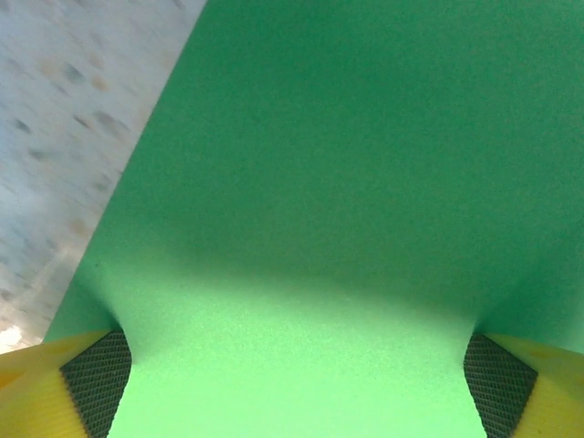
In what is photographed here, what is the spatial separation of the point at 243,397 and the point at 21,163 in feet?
0.261

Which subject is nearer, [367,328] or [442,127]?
[442,127]

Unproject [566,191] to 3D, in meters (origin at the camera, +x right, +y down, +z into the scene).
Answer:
(0.058, -0.006, 0.075)

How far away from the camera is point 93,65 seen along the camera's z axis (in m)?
0.064

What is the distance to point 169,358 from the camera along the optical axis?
9.4 centimetres

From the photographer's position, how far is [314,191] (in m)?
0.075

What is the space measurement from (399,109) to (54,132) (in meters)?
0.068

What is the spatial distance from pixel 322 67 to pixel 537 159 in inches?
1.89

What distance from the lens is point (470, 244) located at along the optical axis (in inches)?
3.17

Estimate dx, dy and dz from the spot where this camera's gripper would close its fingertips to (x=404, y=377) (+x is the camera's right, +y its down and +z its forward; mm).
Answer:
(29, 9, 3)

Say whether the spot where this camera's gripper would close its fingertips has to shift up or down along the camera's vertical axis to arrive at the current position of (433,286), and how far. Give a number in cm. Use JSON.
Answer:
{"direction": "up", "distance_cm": 1.8}

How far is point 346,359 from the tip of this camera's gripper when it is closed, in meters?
0.013

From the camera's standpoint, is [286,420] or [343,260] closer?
[343,260]

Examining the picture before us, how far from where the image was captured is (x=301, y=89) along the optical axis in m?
0.066

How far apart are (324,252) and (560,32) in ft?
0.196

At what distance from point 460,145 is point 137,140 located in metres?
0.065

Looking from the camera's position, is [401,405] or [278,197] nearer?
[278,197]

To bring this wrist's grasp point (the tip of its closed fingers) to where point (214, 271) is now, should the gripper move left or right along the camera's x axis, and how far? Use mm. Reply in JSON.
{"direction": "left", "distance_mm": 19}

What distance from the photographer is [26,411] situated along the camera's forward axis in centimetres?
6.1

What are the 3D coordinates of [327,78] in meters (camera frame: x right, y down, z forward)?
(0.006, -0.026, 0.065)

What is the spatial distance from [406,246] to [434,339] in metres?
0.029

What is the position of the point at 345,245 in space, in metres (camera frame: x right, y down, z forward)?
(0.012, 0.006, 0.080)

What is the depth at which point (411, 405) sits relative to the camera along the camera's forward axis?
0.101 m

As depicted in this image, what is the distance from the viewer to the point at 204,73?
6.4cm

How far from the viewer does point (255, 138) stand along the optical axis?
0.229ft
